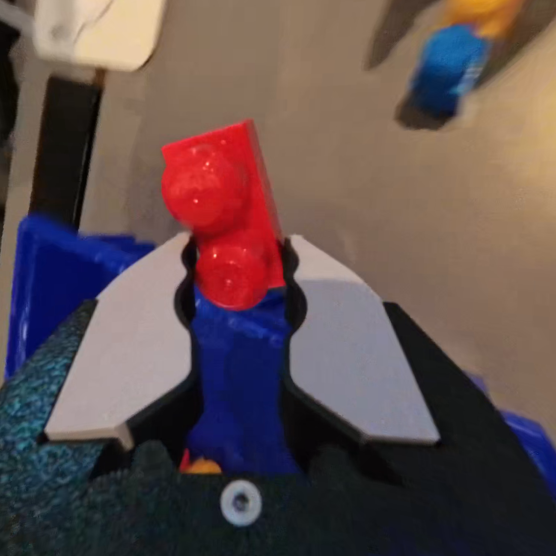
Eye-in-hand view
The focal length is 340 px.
**Question:** Quick check: how far is the long red block at pixel (222, 208) from the blue bin at pixel (57, 279)? Reply in plain English.
**Answer:** They're about 32.4 cm apart.

**Question:** Quick check: how far is the point at (514, 203) from the point at (229, 3)? Reply in plain English.
**Answer:** They're about 28.9 cm apart.

**Question:** Quick check: how far is the point at (156, 524) from the point at (215, 25)? Reply in plain English.
**Answer:** They're about 38.1 cm apart.

**Question:** Quick check: how far is the point at (247, 271) from the point at (58, 404)? Reply in plain English.
**Answer:** They're about 6.6 cm apart.

**Question:** The long red block at pixel (222, 208) or the blue bin at pixel (57, 279): which one is farther away from the camera? Reply in plain English.
**Answer:** The blue bin sits farther back.

**Question:** Relative to the point at (156, 524), how far back does the point at (229, 3) sit? Reply in plain English.
**Answer:** Around 25.4 cm, I think.

